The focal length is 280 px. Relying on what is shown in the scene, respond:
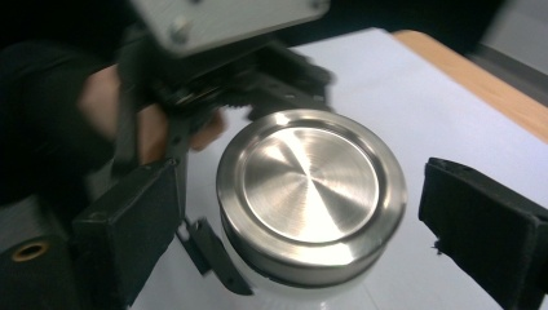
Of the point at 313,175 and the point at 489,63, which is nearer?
the point at 313,175

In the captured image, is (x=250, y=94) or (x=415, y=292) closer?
(x=250, y=94)

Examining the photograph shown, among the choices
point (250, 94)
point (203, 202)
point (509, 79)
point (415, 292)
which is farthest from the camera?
point (509, 79)

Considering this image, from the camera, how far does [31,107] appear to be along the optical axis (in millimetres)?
191

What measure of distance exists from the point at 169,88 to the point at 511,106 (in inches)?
20.07

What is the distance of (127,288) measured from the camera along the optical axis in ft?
0.236

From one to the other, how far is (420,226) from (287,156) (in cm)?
24.5

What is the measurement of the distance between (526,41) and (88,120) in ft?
6.622

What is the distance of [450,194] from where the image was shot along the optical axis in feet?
0.296

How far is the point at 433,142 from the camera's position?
358mm

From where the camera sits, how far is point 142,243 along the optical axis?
7.9cm

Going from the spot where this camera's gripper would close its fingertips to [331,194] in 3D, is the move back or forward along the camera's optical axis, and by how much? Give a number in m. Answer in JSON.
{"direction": "back", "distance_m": 0.022}

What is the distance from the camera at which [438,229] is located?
0.318 feet

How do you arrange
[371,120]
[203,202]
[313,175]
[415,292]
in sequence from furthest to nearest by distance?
[371,120]
[203,202]
[415,292]
[313,175]

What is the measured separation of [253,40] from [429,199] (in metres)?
0.084

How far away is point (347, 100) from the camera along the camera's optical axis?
417 mm

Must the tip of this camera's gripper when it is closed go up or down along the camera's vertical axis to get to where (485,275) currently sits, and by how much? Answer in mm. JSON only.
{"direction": "down", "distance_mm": 26}

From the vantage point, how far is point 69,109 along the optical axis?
19.2 cm

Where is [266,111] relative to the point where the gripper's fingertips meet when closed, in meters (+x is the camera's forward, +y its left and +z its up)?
(0.035, 0.012, 0.031)

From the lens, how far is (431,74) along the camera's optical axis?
1.492 feet

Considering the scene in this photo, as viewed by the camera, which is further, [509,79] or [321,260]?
[509,79]

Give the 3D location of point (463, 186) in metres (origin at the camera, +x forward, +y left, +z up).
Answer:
(0.085, -0.058, -0.009)

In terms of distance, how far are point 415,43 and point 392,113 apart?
9.30 inches

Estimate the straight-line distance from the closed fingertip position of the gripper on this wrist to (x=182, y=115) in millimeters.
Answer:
52

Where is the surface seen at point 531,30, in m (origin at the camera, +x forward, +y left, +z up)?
(1.430, -1.325, 0.642)

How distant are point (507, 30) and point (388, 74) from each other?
1.637m

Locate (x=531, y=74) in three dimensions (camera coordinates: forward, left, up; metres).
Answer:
(1.446, -1.343, 0.423)
